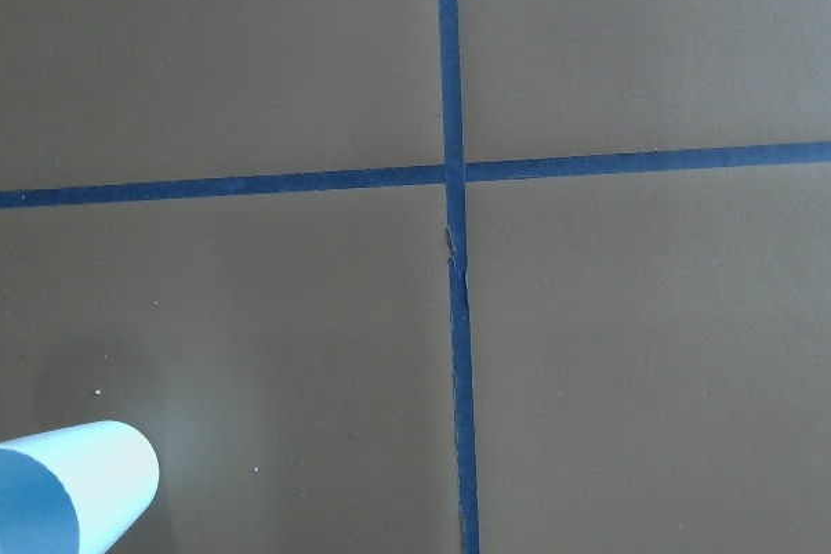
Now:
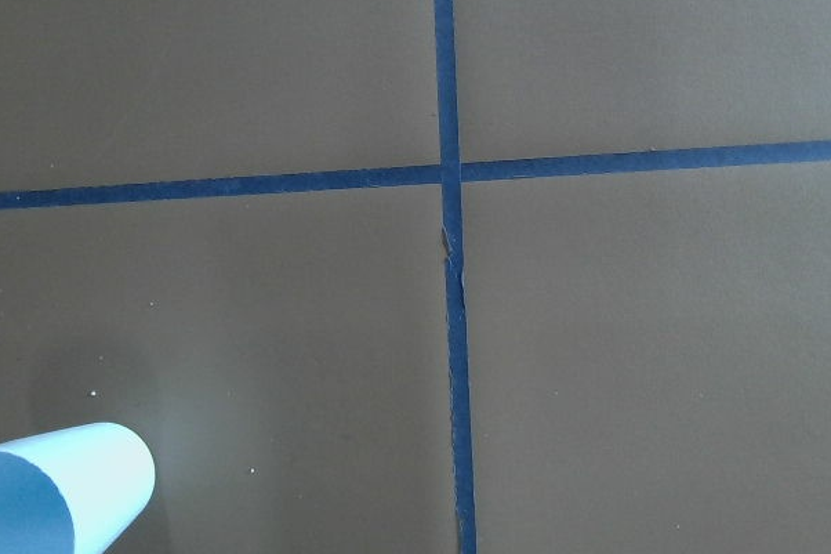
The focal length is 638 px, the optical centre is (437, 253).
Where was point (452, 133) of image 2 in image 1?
[456, 133]
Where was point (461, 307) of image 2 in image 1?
[465, 307]
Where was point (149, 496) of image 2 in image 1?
[153, 495]
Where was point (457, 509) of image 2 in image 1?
[460, 508]
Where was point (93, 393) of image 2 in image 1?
[97, 391]
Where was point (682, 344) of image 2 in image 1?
[685, 344]
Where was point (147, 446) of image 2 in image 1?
[151, 445]
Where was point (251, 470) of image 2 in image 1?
[255, 469]
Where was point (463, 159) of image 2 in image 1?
[467, 159]
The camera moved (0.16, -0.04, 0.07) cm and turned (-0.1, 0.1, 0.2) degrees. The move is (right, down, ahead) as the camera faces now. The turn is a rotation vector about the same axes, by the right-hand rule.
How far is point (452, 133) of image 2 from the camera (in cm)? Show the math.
Match in image 1: (456, 133)
Lens distortion: small
Corrected for the turn = (456, 133) rotated by (0.1, -0.1, -0.2) degrees = (454, 132)
Shift in x = 454 − 452 = 2 px, too small to triangulate
Depth by eye ≈ 33.8 cm
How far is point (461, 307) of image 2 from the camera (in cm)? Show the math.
Match in image 1: (465, 307)
Lens distortion: small
Corrected for the turn = (465, 307) rotated by (0.1, -0.1, -0.2) degrees = (464, 306)
Shift in x = 464 − 461 = 3 px, too small to triangulate
Depth by eye ≈ 33.9 cm
